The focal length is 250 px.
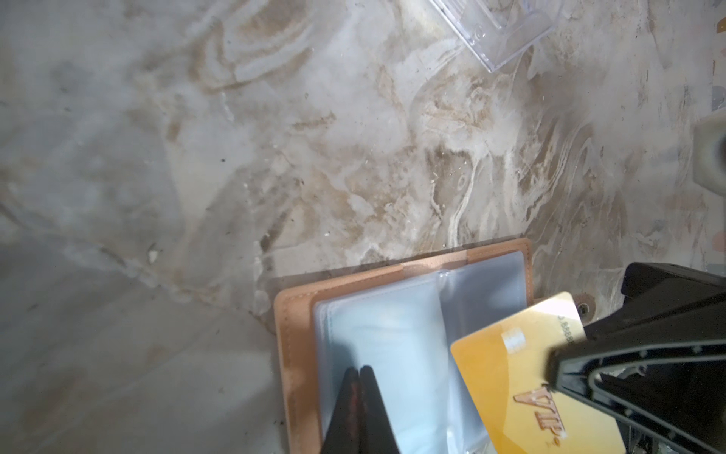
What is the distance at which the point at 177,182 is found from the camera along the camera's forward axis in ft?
0.265

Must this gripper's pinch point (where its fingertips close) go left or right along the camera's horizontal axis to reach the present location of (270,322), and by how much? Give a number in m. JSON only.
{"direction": "left", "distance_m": 0.032}

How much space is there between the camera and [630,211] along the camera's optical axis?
25.2 cm

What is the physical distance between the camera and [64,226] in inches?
2.74

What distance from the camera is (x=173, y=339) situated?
0.082 meters

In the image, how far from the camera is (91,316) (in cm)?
7.3

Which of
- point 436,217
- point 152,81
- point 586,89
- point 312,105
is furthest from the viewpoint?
point 586,89

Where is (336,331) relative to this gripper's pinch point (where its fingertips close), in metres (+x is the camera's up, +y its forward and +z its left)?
(0.017, 0.004, 0.008)

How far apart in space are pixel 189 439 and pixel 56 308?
5.4cm

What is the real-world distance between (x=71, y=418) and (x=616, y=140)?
1.234ft

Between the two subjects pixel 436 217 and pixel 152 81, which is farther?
pixel 436 217

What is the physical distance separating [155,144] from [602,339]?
0.181 m

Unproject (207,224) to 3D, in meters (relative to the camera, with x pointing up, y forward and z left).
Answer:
(0.005, 0.085, 0.050)

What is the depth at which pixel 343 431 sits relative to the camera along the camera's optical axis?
2.60 inches

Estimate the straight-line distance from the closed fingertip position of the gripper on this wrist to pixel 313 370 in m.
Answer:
0.017

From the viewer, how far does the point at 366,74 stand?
0.363 ft

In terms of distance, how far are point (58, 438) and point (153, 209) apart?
0.064 metres

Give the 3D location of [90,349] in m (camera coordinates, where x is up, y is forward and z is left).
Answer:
(-0.029, 0.073, 0.077)

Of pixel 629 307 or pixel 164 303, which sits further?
pixel 629 307

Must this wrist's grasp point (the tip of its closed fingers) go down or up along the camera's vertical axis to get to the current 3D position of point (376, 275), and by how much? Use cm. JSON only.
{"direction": "up", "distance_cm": 3.6}

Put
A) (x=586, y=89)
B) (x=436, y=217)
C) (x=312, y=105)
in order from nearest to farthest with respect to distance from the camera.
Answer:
(x=312, y=105)
(x=436, y=217)
(x=586, y=89)

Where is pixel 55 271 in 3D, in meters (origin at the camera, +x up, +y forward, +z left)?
(-0.008, 0.069, 0.082)

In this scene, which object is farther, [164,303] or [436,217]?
[436,217]

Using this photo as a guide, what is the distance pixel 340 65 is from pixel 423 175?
5.9 cm

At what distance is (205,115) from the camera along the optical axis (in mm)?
84

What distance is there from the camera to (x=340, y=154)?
0.348 feet

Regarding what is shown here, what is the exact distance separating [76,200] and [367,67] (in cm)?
10.9
